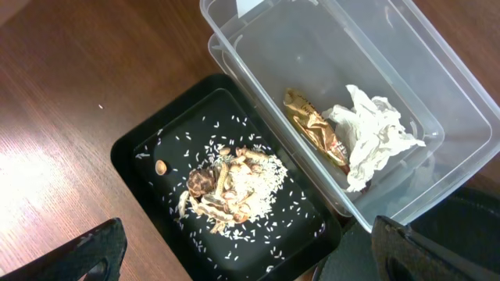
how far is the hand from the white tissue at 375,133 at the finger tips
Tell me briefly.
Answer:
Estimated at 27.1 centimetres.
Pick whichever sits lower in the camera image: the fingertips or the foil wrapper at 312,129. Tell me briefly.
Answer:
In the camera image, the fingertips appear lower than the foil wrapper at 312,129.
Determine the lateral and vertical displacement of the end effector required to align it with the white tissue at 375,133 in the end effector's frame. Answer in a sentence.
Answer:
The gripper should go 15.4 centimetres to the right and 5.7 centimetres down.
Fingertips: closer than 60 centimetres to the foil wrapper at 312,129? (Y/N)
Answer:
Y
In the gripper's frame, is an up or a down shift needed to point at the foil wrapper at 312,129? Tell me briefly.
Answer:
Go down.
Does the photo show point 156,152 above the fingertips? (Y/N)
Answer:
Y.
